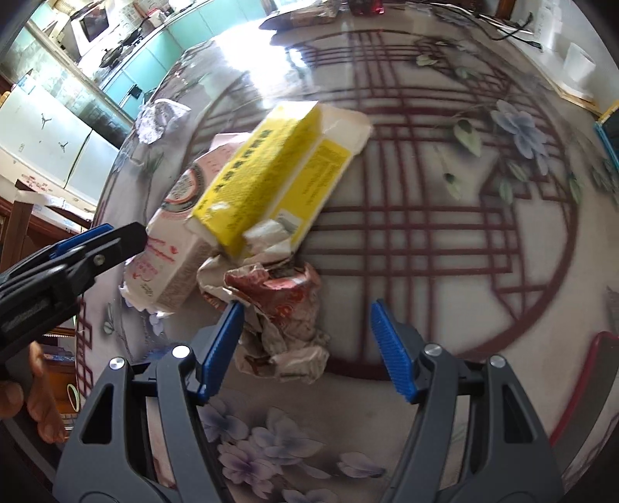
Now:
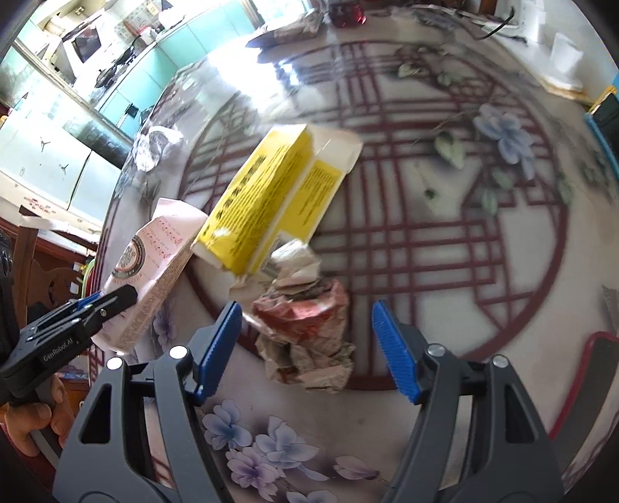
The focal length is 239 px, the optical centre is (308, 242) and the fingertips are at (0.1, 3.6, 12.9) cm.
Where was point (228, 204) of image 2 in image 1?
[228, 176]
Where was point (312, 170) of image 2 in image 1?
[319, 149]
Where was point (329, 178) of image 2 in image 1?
[337, 159]
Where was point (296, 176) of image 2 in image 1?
[303, 152]
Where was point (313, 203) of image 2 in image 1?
[319, 183]
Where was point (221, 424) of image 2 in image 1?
[214, 415]
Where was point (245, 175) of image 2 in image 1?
[249, 148]
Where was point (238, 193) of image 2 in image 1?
[240, 165]
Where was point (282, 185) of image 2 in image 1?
[289, 159]
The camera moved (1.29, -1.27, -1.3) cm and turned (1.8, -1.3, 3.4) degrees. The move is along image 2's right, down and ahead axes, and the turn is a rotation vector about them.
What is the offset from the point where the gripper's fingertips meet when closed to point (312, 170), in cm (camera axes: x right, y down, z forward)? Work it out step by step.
In image 1: (319, 149)
Lens distortion: too large to triangulate
Estimated depth ≈ 18.2 cm
Right of the camera ≈ 0.3 cm
Down from the camera ≈ -5.7 cm
From the fingertips = (right, down, depth) - fingertips = (0.3, -5.7, 18.2) - (0.1, 3.6, 12.9) = (0.2, -9.3, 5.3) cm
If I closed now, would that point be between the fingertips? no
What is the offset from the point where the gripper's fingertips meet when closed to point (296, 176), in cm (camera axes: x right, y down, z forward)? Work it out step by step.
In image 1: (303, 152)
Lens distortion: too large to triangulate
Estimated depth ≈ 16.9 cm
Right of the camera = (x - centre x) · depth / focal length = (296 - 308) · 16.9 / 239 = -0.8 cm
Down from the camera = (y - centre y) · depth / focal length = (176 - 242) · 16.9 / 239 = -4.7 cm
From the fingertips = (right, down, depth) - fingertips = (-0.8, -4.7, 16.9) - (0.1, 3.6, 12.9) = (-0.9, -8.3, 4.0) cm
If I closed now, would that point be between the fingertips? no
